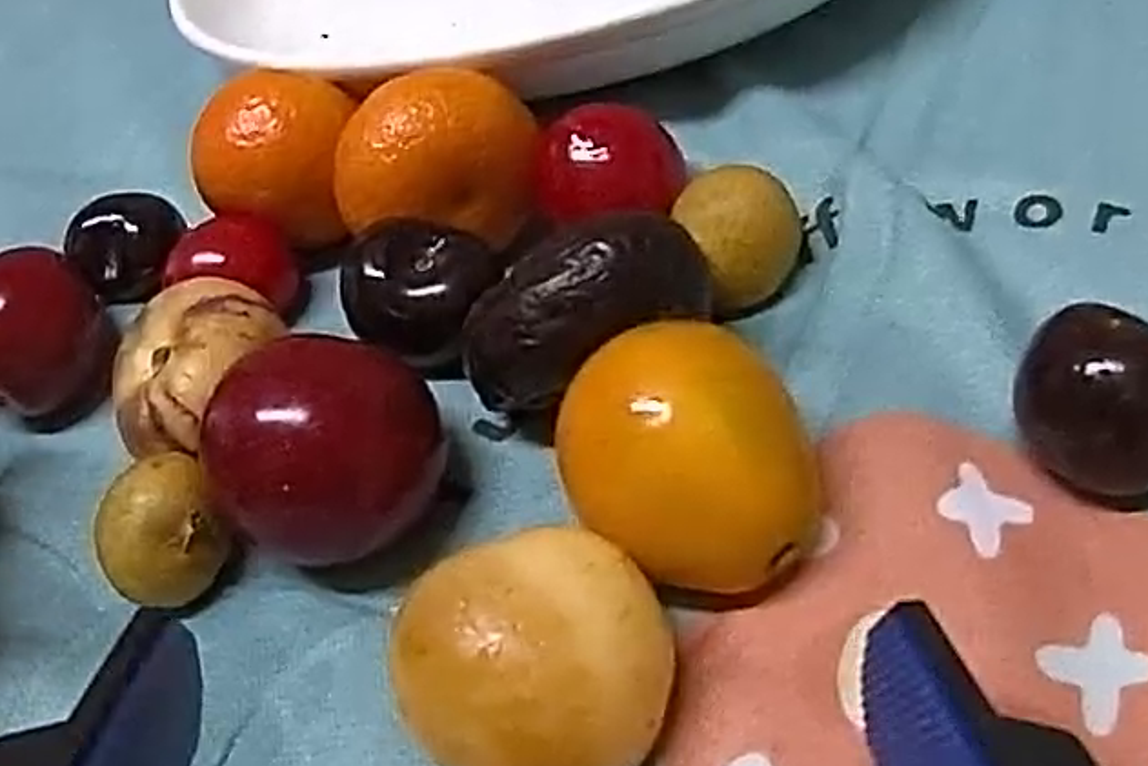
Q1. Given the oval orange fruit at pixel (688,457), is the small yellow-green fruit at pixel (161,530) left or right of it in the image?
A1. Left

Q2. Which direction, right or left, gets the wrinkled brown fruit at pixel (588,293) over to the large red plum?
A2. Left

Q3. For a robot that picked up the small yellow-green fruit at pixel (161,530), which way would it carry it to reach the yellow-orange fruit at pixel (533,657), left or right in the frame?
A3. Right

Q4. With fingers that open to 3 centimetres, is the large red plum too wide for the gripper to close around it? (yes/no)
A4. Yes

